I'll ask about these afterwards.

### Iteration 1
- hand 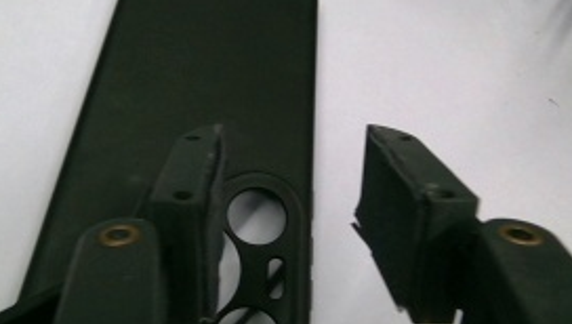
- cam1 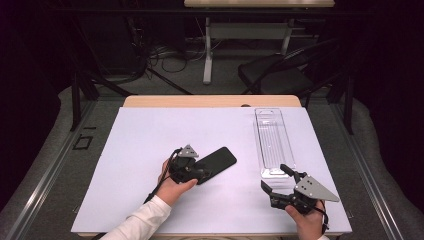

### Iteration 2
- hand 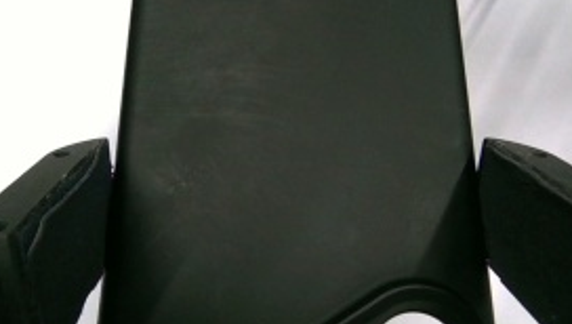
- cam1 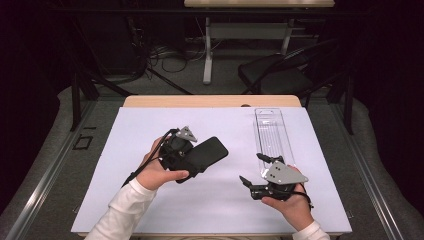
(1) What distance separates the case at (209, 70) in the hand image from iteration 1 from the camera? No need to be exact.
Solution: 6 in
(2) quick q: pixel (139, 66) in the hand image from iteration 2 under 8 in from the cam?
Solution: Yes
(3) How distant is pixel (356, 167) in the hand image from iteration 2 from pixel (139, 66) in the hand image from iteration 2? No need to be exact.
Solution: 2 in
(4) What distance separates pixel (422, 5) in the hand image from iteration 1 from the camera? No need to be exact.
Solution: 9 in
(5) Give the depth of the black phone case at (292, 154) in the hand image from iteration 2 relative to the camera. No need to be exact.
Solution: 3 in
